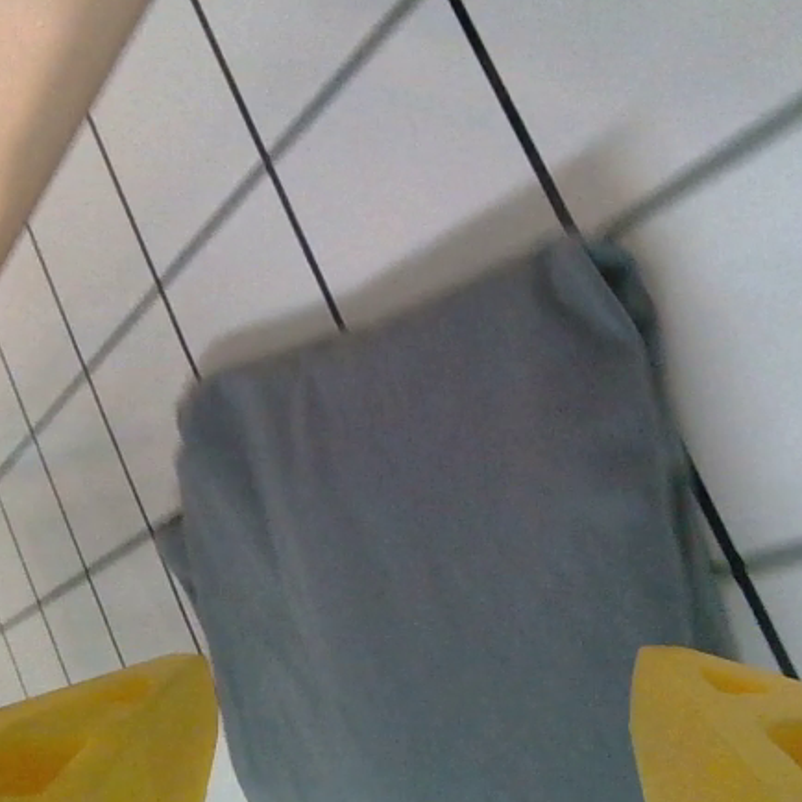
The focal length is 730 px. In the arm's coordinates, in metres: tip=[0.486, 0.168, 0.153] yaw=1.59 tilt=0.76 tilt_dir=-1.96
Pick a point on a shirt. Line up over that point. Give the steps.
Shirt: pixel (444, 579)
Where the gripper would land: (754, 471)
Error right in the picture: about -0.088 m
Error up in the picture: about -0.046 m
Picture right, in the arm's axes = (cos(yaw), sin(yaw)) = (cos(1.59), sin(1.59)) = (-0.019, 1.000)
Picture up, in the arm's axes = (-sin(yaw), cos(yaw)) = (-1.000, -0.019)
Move = error right * picture right + error up * picture up = -0.088 * (-0.019, 1.000) + (-0.046) * (-1.000, -0.019) = (0.048, -0.087) m
Goal = tip + move = (0.486, 0.168) + (0.048, -0.087) = (0.534, 0.081) m
Length of the move = sqrt(0.048^2 + (-0.087)^2) = 0.099 m
Lined up already (within 0.02 m)? 0.099 >= 0.02, so no
